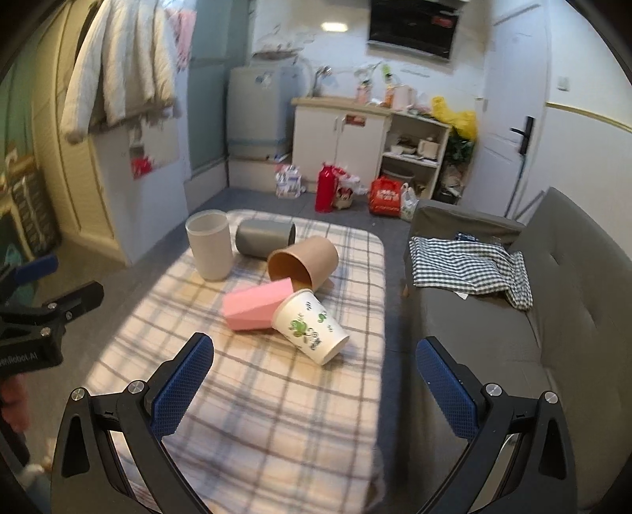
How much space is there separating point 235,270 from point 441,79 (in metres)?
2.287

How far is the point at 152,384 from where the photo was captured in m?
0.063

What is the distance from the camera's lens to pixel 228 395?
0.253 metres

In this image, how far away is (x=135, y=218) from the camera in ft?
3.529

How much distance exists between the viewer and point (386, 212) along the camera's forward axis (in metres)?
1.767

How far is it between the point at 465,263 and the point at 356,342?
69.1 cm

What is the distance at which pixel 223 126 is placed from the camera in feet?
5.620

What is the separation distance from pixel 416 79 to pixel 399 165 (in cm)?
85.7

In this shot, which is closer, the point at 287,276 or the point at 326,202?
the point at 287,276

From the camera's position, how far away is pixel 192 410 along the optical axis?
227 millimetres

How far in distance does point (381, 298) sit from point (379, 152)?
162.5 cm

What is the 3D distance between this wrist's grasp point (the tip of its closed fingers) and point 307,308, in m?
0.167

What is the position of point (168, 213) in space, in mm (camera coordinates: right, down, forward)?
(-961, -335, 1348)

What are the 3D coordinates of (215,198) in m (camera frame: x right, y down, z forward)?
(-0.828, -0.550, 1.844)

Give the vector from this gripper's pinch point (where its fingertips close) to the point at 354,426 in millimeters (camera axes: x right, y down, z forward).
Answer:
(44, 152, 108)

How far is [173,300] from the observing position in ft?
1.170

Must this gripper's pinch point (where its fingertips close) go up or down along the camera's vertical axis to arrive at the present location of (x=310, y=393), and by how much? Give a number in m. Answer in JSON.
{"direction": "down", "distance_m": 0.121}

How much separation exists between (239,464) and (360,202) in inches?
77.43

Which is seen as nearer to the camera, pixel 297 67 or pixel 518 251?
pixel 518 251

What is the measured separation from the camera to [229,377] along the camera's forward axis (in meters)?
0.273

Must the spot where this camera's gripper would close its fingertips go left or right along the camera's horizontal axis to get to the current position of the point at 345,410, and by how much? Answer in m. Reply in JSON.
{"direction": "right", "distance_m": 0.034}

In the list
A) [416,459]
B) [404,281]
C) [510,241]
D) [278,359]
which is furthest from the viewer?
[404,281]

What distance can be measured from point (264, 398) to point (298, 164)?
75.60 inches

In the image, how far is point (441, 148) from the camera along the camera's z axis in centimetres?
162.6

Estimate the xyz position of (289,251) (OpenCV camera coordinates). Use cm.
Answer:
(-3.8, -2.0, 34.6)

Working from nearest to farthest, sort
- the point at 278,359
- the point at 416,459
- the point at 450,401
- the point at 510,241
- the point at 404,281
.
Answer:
1. the point at 450,401
2. the point at 278,359
3. the point at 416,459
4. the point at 510,241
5. the point at 404,281
